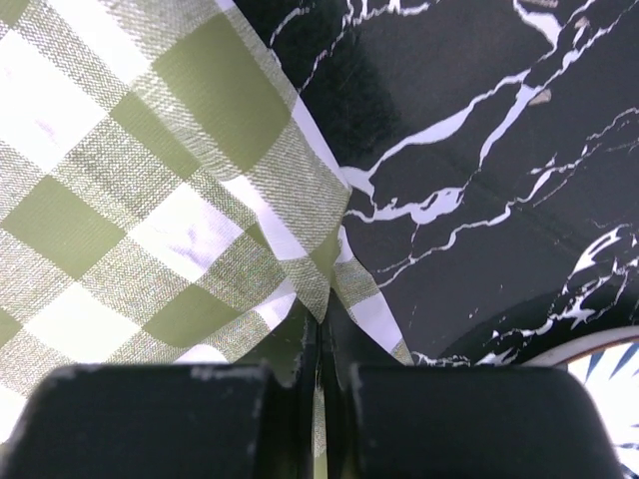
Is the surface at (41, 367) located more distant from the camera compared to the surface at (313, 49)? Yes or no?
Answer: Yes.
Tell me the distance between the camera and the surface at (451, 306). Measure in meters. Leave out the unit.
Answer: 0.174
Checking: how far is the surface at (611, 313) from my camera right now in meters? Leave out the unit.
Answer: 0.202
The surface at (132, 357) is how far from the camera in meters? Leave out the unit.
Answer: 0.148
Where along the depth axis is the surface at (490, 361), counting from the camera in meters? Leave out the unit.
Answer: 0.202
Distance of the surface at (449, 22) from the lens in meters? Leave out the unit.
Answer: 0.113
